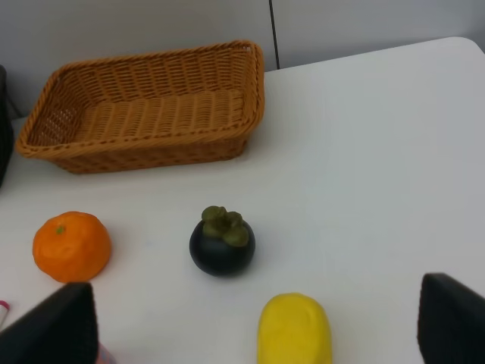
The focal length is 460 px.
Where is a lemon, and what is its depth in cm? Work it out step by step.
Location: (295, 330)
Edges: (258, 328), (330, 328)
Apparent size = 330 - 258 = 72 px
Real size ≈ 5.3 cm
Depth = focal length * real size / apparent size = 460 * 5.3 / 72 = 33.9 cm
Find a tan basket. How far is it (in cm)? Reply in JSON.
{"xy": [145, 106], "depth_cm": 67.8}
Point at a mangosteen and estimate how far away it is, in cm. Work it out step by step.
Location: (221, 243)
Edges: (210, 274), (235, 212)
Apparent size = sqrt((235 - 210)^2 + (274 - 212)^2) = 67 px
Real size ≈ 6.1 cm
Depth = focal length * real size / apparent size = 460 * 6.1 / 67 = 41.9 cm
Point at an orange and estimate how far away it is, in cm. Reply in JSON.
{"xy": [72, 246], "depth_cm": 44.0}
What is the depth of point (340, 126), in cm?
57.8
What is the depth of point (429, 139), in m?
0.539
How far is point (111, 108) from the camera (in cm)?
68.5
